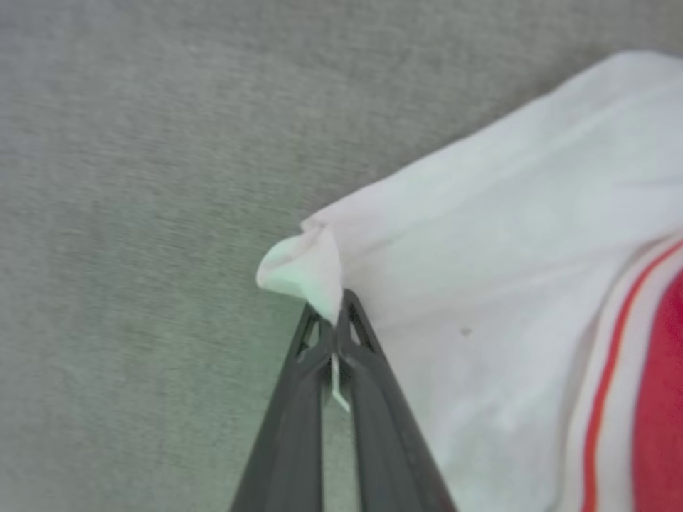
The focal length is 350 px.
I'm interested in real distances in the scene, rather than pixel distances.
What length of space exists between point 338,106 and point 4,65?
0.389ft

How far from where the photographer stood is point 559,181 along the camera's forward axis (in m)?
0.096

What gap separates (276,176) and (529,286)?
8.3 cm

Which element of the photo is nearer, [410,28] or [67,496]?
[410,28]

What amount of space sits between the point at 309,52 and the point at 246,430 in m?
0.128

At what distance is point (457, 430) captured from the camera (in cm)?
11.3

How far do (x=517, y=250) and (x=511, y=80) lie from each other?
0.048 m

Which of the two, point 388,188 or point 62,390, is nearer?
point 388,188

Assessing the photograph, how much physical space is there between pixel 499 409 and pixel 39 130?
0.180m

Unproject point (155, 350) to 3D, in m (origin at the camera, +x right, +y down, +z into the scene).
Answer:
(-0.066, 0.034, 0.124)

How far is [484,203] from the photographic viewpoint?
99mm

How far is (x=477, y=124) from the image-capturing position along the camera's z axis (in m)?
0.096

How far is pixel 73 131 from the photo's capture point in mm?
112

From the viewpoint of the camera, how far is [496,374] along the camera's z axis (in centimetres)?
11.0

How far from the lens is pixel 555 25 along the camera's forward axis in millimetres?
91

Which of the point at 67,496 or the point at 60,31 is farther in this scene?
the point at 67,496

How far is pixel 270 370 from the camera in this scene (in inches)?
4.71

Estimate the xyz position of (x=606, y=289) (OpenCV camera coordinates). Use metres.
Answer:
(0.079, 0.010, 0.104)

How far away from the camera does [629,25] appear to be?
8.9 centimetres

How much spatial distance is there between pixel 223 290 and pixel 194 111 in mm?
58

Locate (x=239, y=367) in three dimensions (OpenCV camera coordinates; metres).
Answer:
(-0.035, 0.038, 0.121)
